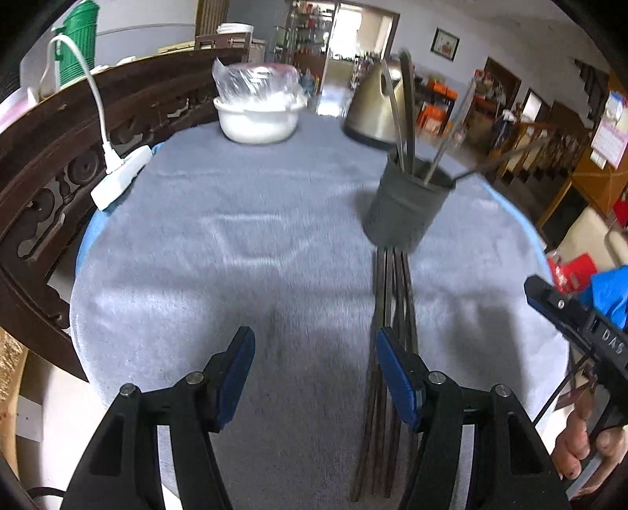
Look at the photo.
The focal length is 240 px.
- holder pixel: x=406, y=208
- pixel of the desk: x=235, y=235
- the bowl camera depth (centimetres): 34.9
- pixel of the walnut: Walnut not found
